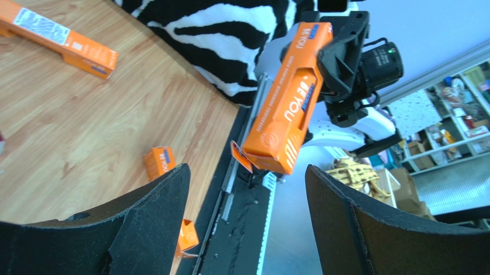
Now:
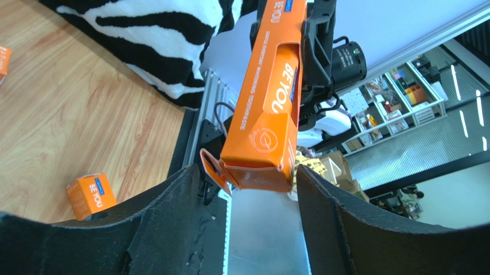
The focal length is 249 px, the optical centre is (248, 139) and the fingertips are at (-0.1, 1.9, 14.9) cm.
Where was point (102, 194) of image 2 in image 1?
[168, 162]
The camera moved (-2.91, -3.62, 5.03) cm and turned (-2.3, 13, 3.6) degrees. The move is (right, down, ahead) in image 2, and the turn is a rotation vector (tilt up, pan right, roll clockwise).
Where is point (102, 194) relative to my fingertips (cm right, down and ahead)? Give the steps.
Same point in image 1: (168, 162)
Lens distortion: small
With the camera's turn undone = (168, 162) rotated by (2.3, -13, -3.6) degrees = (102, 161)
Shift in y = 161 - 194 = -33 px
Pixels from centre = 161 - 139 = 22 px
Depth = (focal length × move down - pixels from centre × move ahead) / shift = (249 × (-3.62) - 22 × 5.03) / (-33) = (-901.38 - 110.66) / (-33) = -1012.04 / (-33) = 30.7 cm
Right of the camera ≈ -18.2 cm
Down from the camera ≈ 6.8 cm
From the fingertips = (right, down, depth) - fingertips = (-18.2, 6.8, 30.7) - (-0.1, 1.9, 14.9) = (-18.1, 4.9, 15.8) cm
If I closed now, would that point be between the fingertips? no
